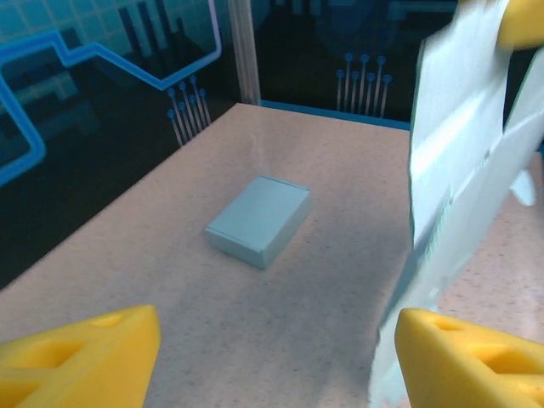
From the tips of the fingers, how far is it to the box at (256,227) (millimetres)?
About 401 mm.
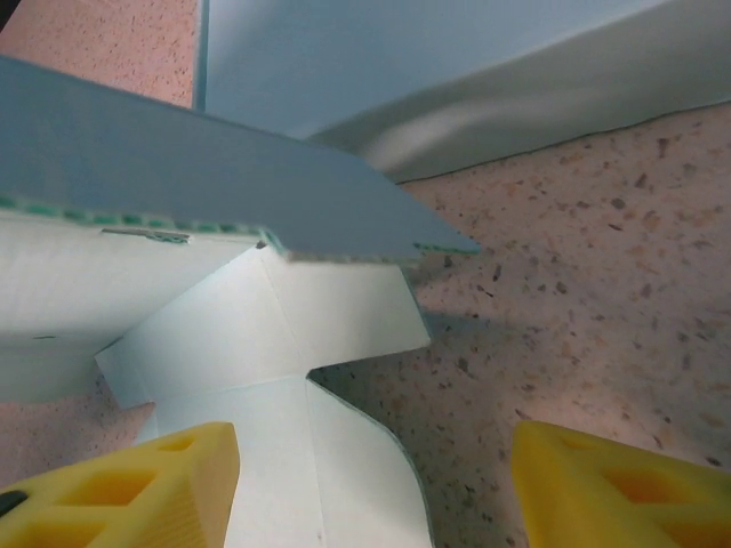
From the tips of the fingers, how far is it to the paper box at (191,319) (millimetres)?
About 105 mm.
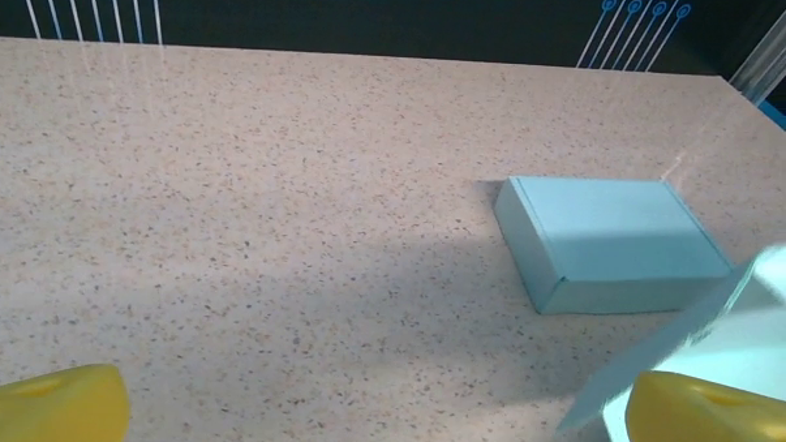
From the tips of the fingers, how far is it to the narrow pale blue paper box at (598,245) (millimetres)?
About 320 mm.
